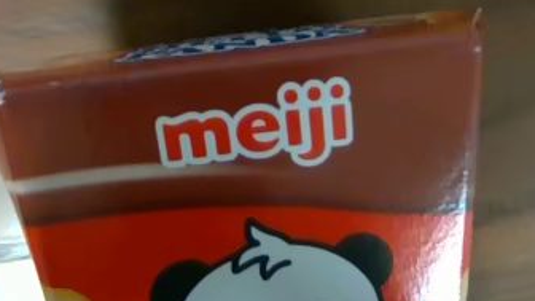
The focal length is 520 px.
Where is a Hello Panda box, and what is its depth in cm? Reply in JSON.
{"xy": [238, 168], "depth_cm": 6.4}
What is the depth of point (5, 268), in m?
0.126
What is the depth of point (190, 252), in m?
0.066
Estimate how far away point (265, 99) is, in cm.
6.2
